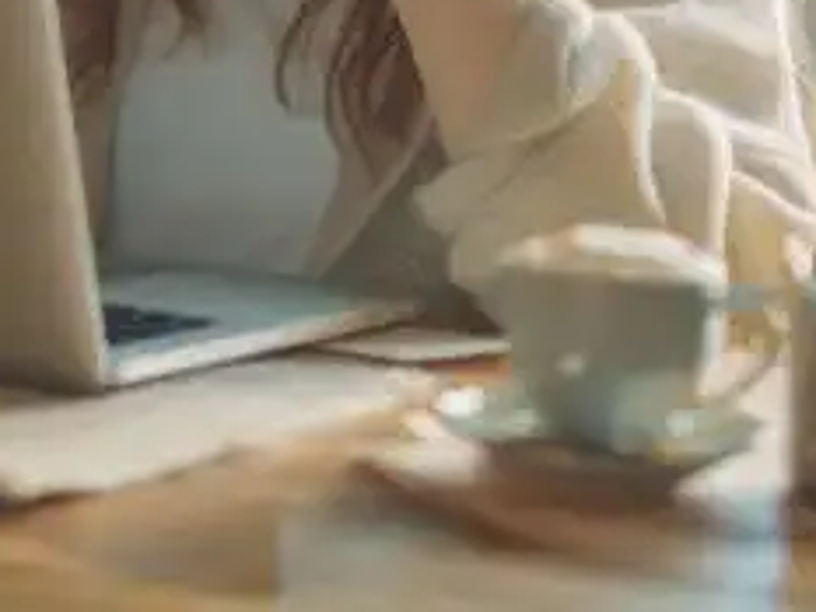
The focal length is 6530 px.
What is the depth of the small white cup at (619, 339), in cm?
250.4
